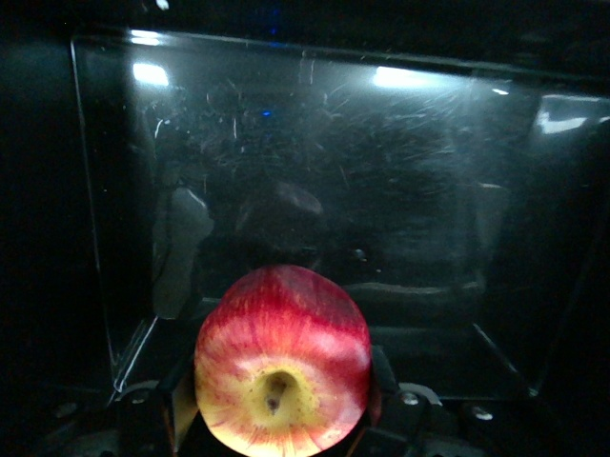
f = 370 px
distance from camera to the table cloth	can't see any table cloth
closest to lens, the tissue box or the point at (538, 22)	can't see any tissue box
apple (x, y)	(283, 372)
